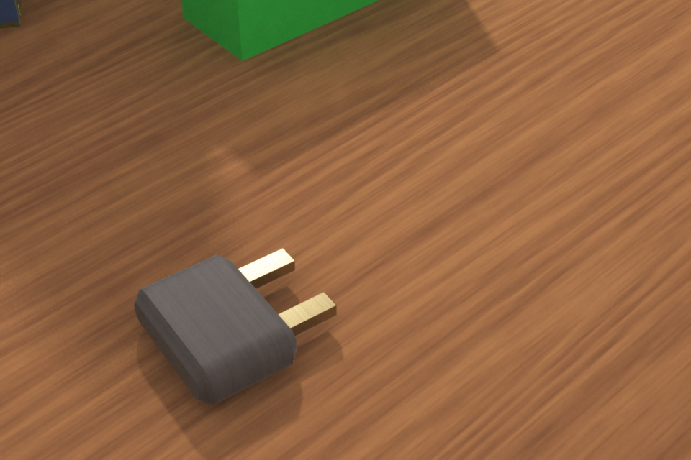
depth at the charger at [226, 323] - 12 inches.
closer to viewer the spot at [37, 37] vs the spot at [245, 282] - The spot at [245, 282].
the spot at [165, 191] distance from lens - 14 inches.
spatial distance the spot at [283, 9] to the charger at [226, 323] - 6 inches.
